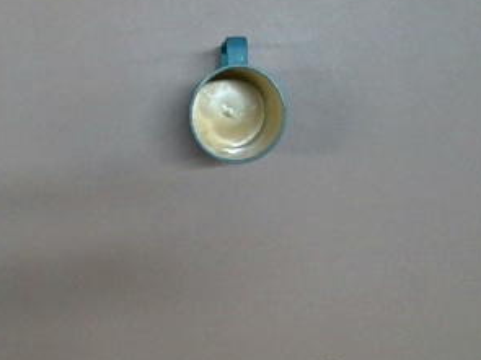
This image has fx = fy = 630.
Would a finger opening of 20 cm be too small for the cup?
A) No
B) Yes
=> A
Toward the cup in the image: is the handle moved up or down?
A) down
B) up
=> A
